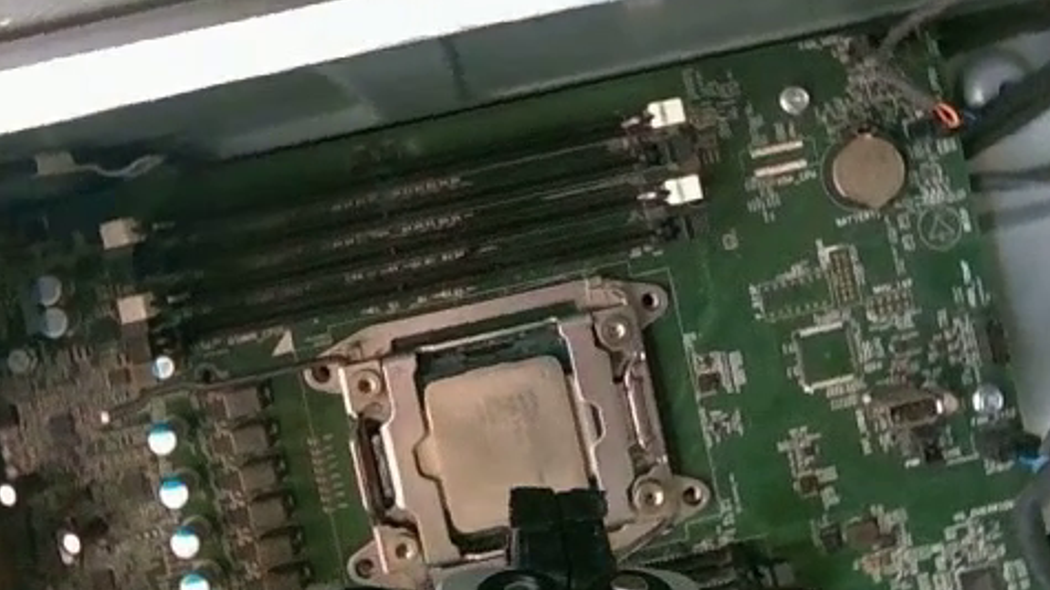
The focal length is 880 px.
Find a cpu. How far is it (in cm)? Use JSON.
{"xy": [507, 432], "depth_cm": 23.6}
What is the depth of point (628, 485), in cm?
23.7
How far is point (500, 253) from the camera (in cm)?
24.4
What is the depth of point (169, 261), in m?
0.238
